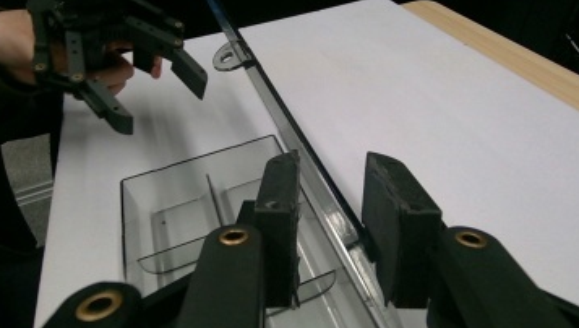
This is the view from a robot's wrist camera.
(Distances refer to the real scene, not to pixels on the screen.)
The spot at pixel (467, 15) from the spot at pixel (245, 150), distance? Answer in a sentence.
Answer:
The 3D distance between the spot at pixel (467, 15) and the spot at pixel (245, 150) comes to 1553 millimeters.
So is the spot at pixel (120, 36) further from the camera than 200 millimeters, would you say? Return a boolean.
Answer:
true
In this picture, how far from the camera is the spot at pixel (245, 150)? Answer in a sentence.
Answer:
The camera is separated from the spot at pixel (245, 150) by 285 millimeters.
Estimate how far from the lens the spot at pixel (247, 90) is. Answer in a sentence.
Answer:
The camera sees the spot at pixel (247, 90) at a depth of 419 millimeters.
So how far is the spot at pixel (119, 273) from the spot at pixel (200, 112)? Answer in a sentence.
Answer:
The spot at pixel (119, 273) and the spot at pixel (200, 112) are 193 millimeters apart.
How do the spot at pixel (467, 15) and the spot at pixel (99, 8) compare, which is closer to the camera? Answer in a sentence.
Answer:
Of the spot at pixel (467, 15) and the spot at pixel (99, 8), the shallower in depth is the spot at pixel (99, 8).
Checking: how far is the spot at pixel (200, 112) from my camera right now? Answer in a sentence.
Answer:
The spot at pixel (200, 112) lies at roughly 395 millimeters from the camera.
